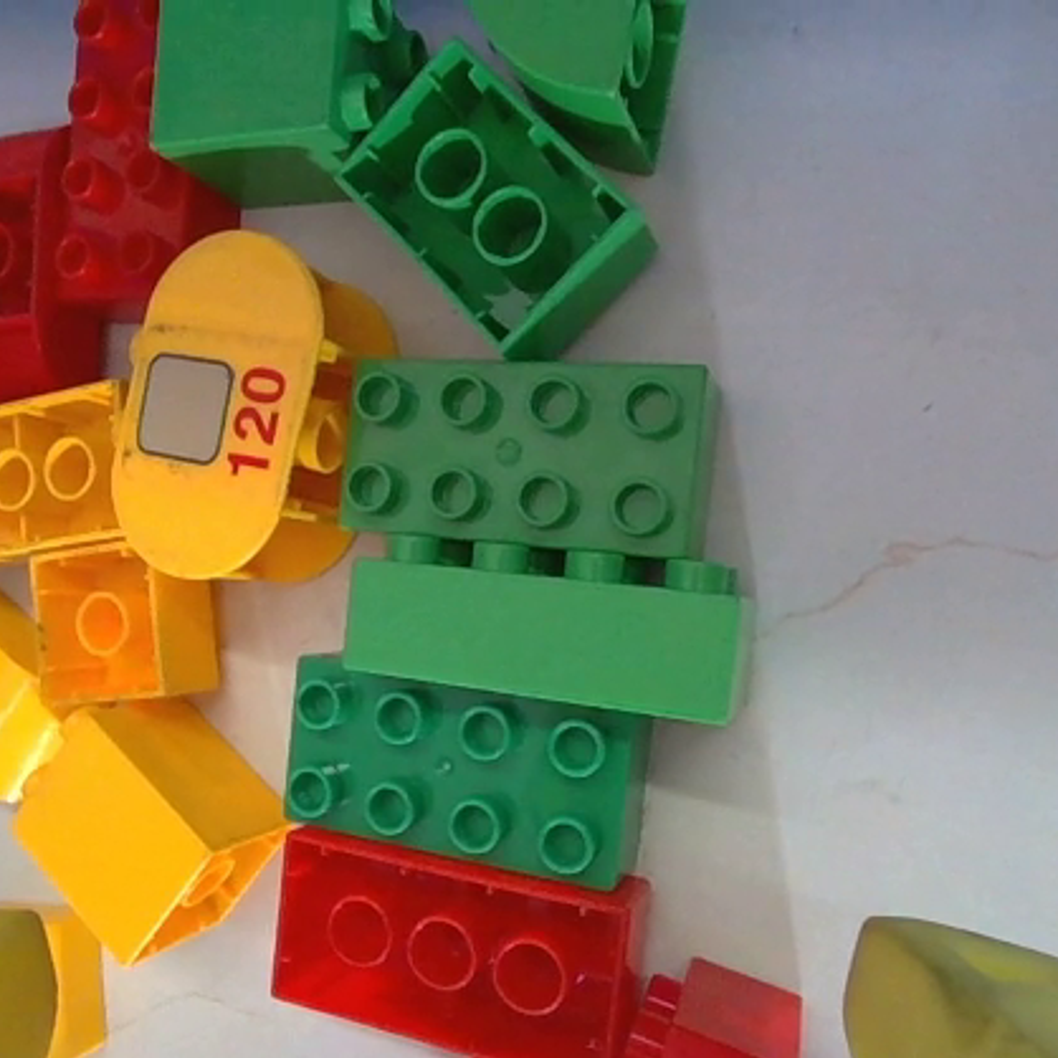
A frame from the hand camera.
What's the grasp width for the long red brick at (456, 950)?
I'd say 3.3 cm.
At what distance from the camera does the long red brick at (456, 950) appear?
I'd estimate 17.1 cm.
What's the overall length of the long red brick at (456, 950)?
It measures roughly 6.5 cm.
